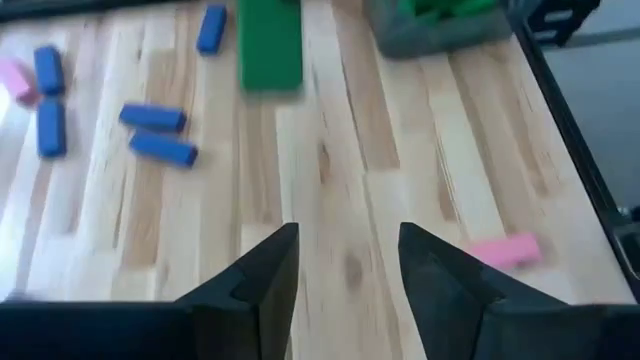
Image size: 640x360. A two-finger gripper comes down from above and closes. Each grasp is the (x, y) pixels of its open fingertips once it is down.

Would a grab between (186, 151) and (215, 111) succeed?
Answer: No

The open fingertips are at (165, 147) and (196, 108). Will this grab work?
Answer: No

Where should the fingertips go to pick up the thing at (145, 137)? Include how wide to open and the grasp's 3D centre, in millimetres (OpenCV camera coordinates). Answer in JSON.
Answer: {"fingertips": [[162, 171], [182, 135]], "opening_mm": 48, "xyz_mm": [-172, -34, 372]}

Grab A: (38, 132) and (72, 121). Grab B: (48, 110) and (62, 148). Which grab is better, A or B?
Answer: A

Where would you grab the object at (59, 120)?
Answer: [[35, 135], [75, 123]]

